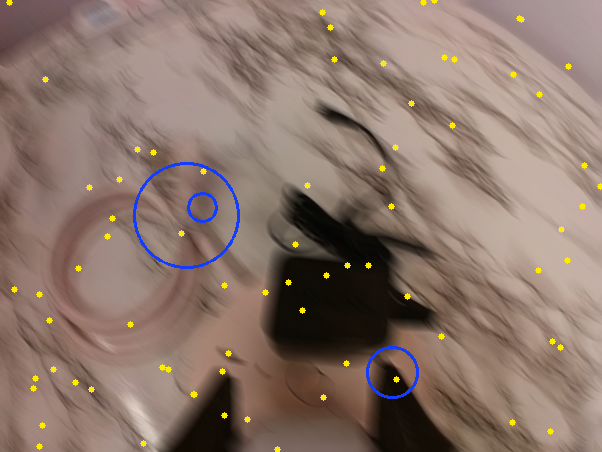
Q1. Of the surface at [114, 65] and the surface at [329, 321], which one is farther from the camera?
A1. The surface at [114, 65]

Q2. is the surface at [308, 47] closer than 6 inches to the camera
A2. No

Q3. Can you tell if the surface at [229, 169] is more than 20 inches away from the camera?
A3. No

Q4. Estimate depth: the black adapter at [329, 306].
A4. Roughly 3.4 inches

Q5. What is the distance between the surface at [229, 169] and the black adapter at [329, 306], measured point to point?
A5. Roughly 5.5 inches

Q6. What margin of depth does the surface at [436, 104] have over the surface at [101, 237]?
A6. Roughly 2.6 inches

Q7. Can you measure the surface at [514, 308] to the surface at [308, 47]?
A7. Roughly 10.8 inches

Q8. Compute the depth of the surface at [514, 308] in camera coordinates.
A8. Roughly 6.4 inches

